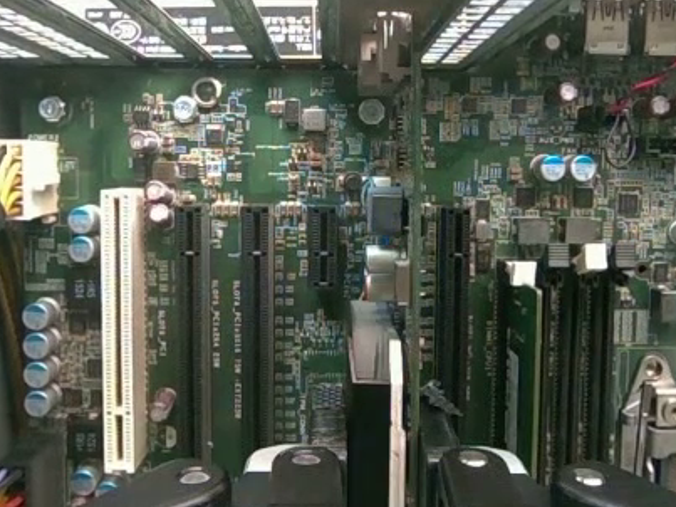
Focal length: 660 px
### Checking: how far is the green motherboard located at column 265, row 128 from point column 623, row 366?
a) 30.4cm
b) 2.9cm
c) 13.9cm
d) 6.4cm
c)

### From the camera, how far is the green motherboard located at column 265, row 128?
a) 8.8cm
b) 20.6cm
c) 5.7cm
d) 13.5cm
b)

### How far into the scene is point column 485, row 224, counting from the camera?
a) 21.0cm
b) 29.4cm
a)

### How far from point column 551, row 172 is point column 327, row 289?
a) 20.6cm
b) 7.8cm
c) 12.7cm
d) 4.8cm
b)

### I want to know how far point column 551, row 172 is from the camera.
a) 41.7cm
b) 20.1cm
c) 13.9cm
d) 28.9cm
b)

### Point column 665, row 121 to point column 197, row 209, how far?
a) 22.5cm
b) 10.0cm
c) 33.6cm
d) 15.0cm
d)

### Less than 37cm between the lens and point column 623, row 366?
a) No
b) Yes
b)

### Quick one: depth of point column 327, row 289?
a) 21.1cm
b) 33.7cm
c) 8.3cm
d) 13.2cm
a)

